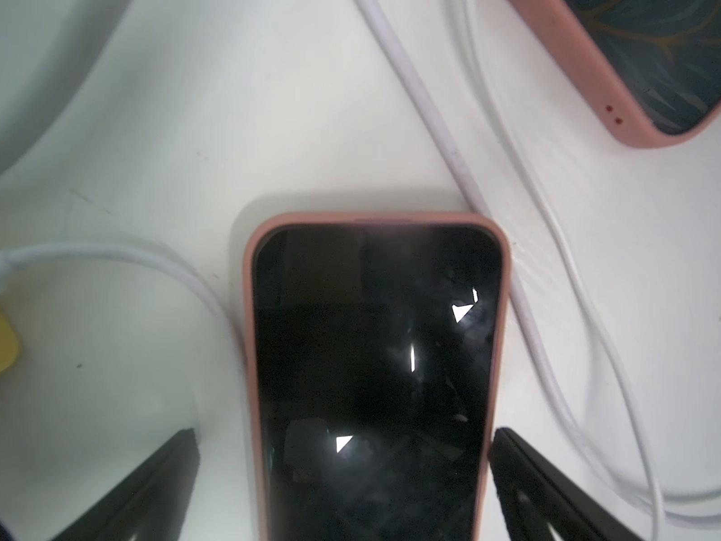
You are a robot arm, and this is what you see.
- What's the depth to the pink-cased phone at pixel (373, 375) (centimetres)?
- roughly 8.9 centimetres
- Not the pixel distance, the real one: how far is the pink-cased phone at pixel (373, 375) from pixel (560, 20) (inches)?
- roughly 3.9 inches
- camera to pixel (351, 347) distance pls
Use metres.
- roughly 0.086 metres
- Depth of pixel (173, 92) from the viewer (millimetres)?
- roughly 75 millimetres
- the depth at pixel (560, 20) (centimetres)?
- roughly 7.8 centimetres
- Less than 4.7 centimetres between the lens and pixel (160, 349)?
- no
